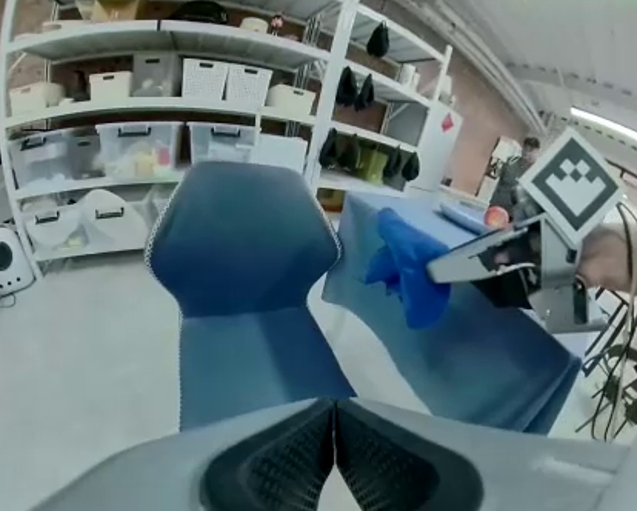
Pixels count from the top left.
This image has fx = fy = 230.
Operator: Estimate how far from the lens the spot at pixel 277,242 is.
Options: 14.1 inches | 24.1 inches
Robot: 24.1 inches
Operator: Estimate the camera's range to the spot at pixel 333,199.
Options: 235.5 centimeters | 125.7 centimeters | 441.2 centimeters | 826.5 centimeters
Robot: 235.5 centimeters
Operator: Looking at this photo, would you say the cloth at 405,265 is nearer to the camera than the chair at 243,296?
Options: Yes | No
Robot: Yes
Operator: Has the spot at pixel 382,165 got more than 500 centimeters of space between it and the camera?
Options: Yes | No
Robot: No
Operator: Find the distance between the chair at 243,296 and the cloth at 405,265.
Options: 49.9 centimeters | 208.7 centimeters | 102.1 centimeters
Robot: 49.9 centimeters
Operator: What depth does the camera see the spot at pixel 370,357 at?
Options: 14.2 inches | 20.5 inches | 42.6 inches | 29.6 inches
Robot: 42.6 inches
